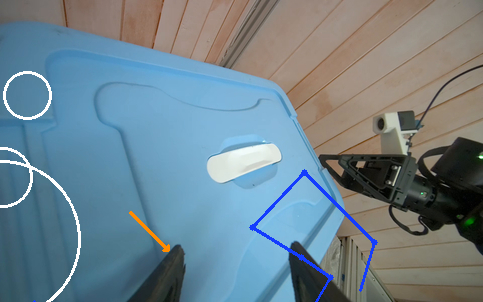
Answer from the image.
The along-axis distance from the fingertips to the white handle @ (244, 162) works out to 0.087 meters.
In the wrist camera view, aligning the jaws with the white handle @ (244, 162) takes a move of 0.010 meters right and 0.005 meters up.
